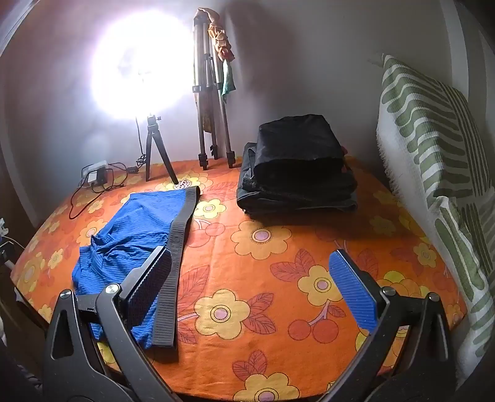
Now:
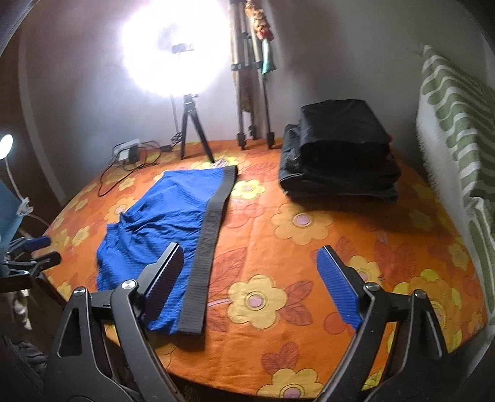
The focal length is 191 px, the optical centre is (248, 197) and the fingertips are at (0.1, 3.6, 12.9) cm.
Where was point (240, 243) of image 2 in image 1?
[203, 261]
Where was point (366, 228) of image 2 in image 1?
[325, 239]
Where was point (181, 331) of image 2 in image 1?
[155, 344]
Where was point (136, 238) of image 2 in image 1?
[108, 260]
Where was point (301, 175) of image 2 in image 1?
[257, 193]
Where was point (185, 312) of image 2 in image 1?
[157, 327]
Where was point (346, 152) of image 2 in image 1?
[300, 169]
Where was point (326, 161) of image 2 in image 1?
[281, 179]
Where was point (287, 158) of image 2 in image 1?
[244, 177]
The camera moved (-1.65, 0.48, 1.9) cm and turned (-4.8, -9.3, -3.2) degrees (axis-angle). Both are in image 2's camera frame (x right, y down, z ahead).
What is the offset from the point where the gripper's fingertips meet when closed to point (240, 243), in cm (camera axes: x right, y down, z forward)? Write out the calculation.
In image 1: (203, 261)
Lens distortion: small
With the camera's turn undone = (203, 261) rotated by (4.8, 9.3, 3.2) degrees = (233, 241)
Shift in x = 233 - 240 = -7 px, too small to triangulate
Estimated depth ≈ 28.4 cm
Right of the camera ≈ -1.2 cm
Down from the camera ≈ 7.0 cm
From the fingertips = (right, down, depth) - fingertips = (-1.2, 7.0, 28.4) - (0.1, 3.6, 12.9) = (-1.3, 3.4, 15.5) cm
Between the fingers? no
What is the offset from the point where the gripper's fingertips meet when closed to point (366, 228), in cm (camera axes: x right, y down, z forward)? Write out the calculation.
In image 1: (325, 239)
Lens distortion: too large to triangulate
Estimated depth ≈ 27.2 cm
Right of the camera ≈ 19.8 cm
Down from the camera ≈ 5.2 cm
From the fingertips = (right, down, depth) - fingertips = (19.8, 5.2, 27.2) - (0.1, 3.6, 12.9) = (19.7, 1.6, 14.3) cm
Between the fingers? no
